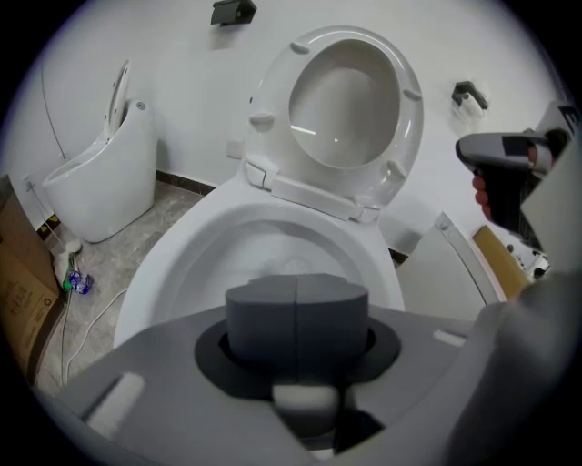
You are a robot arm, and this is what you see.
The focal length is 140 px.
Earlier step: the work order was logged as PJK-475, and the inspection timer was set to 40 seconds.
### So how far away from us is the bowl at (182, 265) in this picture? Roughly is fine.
Depth: 0.14 m.

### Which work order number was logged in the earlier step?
The work order number logged was PJK-475.

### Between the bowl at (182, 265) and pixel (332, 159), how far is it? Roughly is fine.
About 0.34 m.

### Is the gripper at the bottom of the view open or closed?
The gripper appears to be closed, with its two grey jaws meeting in the middle.

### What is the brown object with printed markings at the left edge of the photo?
It is a cardboard box.

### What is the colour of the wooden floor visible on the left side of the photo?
The floor is grey, stone-like tile, not wood.

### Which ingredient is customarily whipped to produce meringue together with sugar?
Egg whites.

